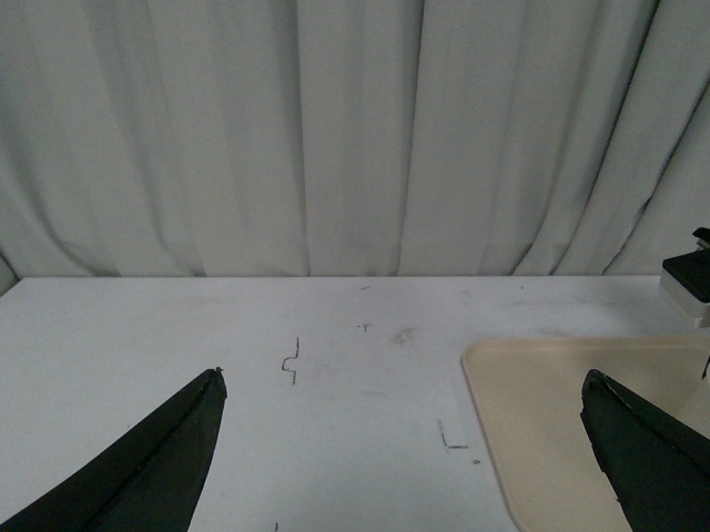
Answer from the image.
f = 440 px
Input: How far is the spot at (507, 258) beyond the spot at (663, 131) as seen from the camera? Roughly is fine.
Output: 4 inches behind.
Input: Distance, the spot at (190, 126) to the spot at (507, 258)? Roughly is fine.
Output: Roughly 17 inches in a straight line.
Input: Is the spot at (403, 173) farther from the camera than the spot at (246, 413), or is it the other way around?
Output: It's the spot at (403, 173).
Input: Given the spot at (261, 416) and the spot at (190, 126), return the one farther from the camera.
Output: That's the spot at (190, 126).
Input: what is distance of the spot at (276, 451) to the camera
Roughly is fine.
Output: 15 inches, roughly.
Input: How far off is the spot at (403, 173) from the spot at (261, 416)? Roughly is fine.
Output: Just about 12 inches.
